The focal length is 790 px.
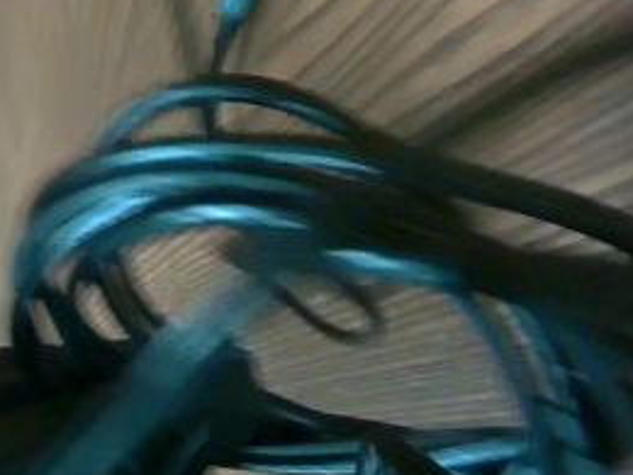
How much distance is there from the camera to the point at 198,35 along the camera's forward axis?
306 mm

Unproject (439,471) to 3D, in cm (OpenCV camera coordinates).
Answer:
(1.1, 2.3, 8.6)

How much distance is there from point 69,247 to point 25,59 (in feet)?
1.351

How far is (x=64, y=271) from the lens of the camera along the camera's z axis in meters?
0.145

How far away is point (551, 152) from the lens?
0.653 feet

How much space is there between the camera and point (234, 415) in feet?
0.592

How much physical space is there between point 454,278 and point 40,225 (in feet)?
0.231

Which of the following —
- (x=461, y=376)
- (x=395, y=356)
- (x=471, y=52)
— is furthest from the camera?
(x=395, y=356)

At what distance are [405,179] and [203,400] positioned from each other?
0.080 meters

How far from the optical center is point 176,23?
0.316 meters

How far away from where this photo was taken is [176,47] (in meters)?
0.322

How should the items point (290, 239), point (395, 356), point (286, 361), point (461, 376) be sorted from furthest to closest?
point (286, 361) → point (395, 356) → point (461, 376) → point (290, 239)

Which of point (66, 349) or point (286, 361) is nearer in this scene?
point (66, 349)

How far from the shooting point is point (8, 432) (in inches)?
6.40

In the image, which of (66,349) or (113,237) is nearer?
(113,237)

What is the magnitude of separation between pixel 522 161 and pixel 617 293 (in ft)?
0.209

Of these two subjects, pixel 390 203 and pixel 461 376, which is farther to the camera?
pixel 461 376

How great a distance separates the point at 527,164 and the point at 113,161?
0.115 m

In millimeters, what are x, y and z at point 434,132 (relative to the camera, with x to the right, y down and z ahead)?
(30, -29, 226)

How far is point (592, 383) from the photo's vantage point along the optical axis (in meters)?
0.157

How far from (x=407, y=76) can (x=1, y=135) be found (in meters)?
0.484

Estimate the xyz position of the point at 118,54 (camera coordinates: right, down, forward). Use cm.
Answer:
(-9.6, -8.9, 37.3)

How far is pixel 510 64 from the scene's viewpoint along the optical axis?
0.651ft
